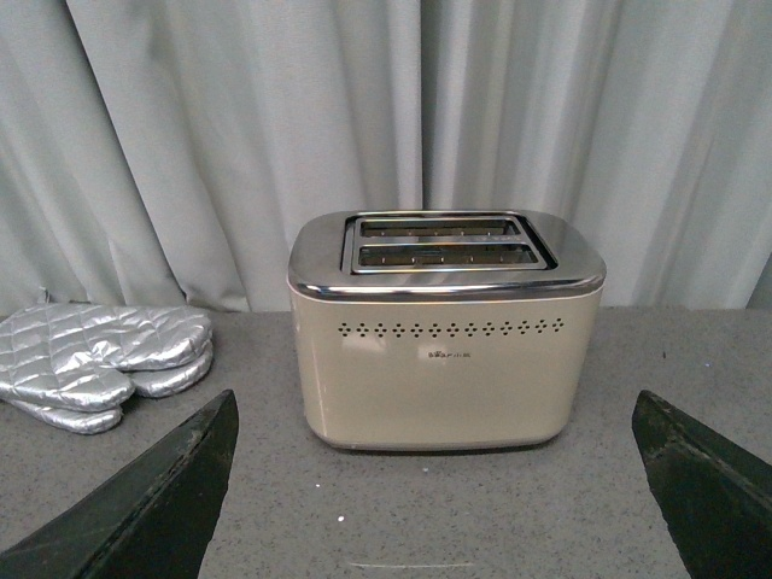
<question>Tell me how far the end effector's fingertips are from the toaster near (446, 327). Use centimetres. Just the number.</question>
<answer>25.5</answer>
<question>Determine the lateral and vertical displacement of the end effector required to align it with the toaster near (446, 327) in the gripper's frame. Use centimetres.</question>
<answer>right by 3.5; down by 12.8</answer>
